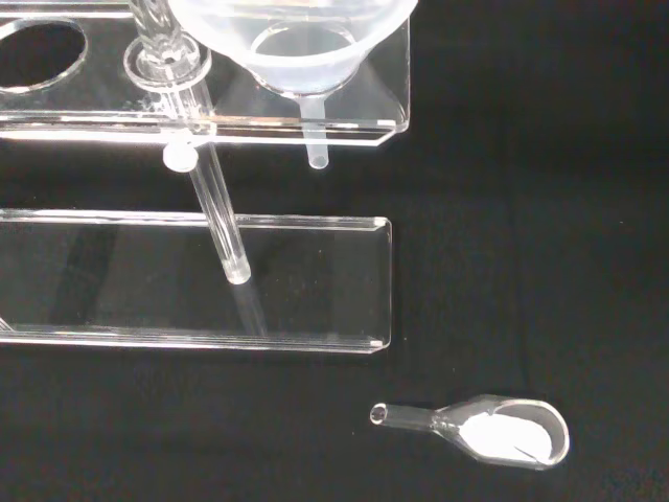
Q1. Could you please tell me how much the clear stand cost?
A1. I'm afraid the photo can't tell me what the clear stand cost.

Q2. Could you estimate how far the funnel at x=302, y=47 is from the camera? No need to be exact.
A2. 247 millimeters.

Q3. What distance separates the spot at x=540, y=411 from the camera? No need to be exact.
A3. 356 millimeters.

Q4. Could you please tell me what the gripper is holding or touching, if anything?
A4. No gripper can be seen in this photo, and nothing appears to be held.

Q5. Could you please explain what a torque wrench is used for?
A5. A torque wrench is used to tighten bolts or nuts to a chosen torque.

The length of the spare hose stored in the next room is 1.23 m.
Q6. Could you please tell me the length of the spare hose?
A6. It is 1.23 m.

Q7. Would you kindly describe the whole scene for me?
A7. A clear stand with round holes holds a whitish plastic funnel and a piece of clear glassware with a long stem. To the lower right, a small clear scoop-shaped vessel with white material inside lies on its own. Everything is set against a dark, plain background.

